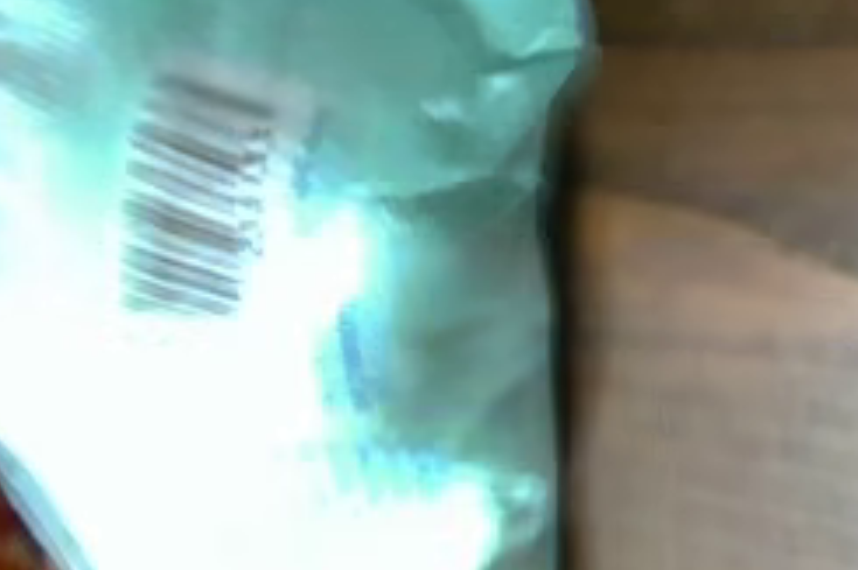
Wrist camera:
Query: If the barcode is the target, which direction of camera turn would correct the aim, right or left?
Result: left
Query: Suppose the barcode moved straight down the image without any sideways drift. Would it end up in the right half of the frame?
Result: no
